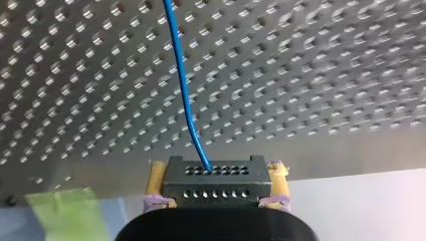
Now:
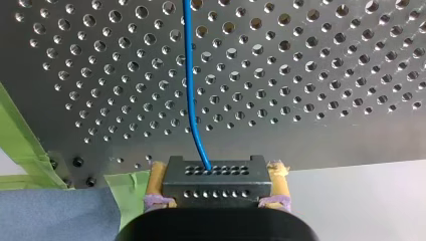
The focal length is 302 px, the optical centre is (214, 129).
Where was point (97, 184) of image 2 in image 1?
[18, 203]
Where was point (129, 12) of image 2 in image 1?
[39, 40]
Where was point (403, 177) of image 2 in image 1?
[313, 193]
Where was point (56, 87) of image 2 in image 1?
out of view
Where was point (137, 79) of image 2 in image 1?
[52, 103]
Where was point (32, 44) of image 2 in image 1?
out of view
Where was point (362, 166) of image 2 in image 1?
hidden
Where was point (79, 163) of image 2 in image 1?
out of view
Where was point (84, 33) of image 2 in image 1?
out of view
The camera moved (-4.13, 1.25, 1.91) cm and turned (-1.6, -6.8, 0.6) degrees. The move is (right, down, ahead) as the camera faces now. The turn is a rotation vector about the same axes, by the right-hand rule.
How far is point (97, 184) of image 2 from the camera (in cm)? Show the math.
Same point in image 1: (18, 203)
Lens distortion: small
Corrected for the turn = (18, 203) rotated by (1.6, 6.8, -0.6) degrees = (67, 191)
Disparity in x = 67 - 97 = -30 px
Pixels from centre = 67 - 214 = -147 px
Depth = (focal length * move right - pixels from centre * move ahead) / disparity = (302 * (-4.13) - (-147) * 1.91) / (-30) = (-1247.26 - (-280.77)) / (-30) = -966.49 / (-30) = 32.2 cm
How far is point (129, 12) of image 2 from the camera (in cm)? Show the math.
Same point in image 1: (39, 40)
Lens distortion: small
Corrected for the turn = (39, 40) rotated by (1.6, 6.8, -0.6) degrees = (82, 38)
Disparity in x = 82 - 129 = -47 px
Pixels from centre = 82 - 214 = -132 px
Depth = (focal length * move right - pixels from centre * move ahead) / disparity = (302 * (-4.13) - (-132) * 1.91) / (-47) = (-1247.26 - (-252.12)) / (-47) = -995.14 / (-47) = 21.2 cm
